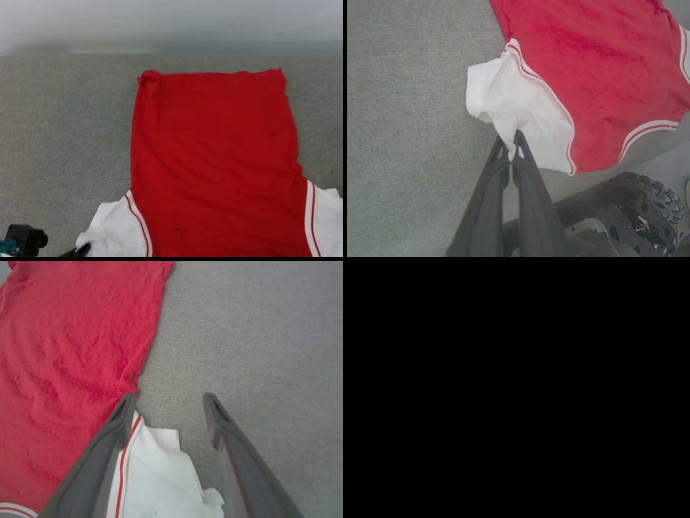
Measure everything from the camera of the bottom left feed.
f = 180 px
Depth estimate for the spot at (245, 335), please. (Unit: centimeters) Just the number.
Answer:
22.2
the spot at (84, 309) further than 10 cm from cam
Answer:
yes
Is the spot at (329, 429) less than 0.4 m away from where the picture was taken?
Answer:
yes
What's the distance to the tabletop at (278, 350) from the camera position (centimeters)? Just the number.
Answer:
21.3
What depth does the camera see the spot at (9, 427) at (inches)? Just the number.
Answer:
9.1
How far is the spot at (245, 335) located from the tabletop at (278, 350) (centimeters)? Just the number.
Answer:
4.4
